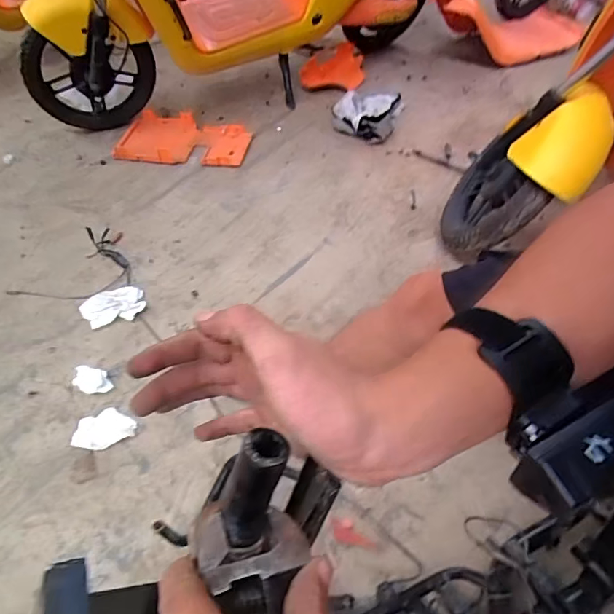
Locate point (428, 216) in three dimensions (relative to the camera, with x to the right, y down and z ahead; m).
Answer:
(0.329, -0.247, 1.275)

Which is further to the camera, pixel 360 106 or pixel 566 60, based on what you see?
pixel 566 60

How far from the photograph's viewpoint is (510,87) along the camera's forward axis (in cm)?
173.9

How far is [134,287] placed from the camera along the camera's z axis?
1058 mm

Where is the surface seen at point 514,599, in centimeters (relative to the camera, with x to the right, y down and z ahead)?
(30.1, 42.7, 68.5)

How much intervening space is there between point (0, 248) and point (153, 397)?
3.725 feet

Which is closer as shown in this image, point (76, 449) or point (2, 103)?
point (76, 449)

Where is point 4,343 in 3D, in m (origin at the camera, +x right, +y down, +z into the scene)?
(-0.675, 0.081, 0.968)

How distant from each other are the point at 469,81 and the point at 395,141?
1.780 feet

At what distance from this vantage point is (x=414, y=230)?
4.064ft

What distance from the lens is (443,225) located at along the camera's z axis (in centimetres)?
116.3

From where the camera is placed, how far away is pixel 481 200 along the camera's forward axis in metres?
1.094

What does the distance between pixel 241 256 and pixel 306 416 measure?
964mm

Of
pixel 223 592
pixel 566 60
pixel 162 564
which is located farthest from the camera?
pixel 566 60

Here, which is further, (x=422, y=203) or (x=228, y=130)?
(x=228, y=130)

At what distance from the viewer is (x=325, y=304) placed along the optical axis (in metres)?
1.059

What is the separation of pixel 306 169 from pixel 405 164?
306mm

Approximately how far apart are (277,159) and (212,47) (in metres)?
0.408

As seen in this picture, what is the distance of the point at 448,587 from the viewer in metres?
0.688

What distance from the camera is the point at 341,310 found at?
1.049 meters

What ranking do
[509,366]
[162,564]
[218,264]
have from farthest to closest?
[218,264] > [162,564] > [509,366]

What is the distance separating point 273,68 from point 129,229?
937mm

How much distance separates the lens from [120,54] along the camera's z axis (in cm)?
128.6
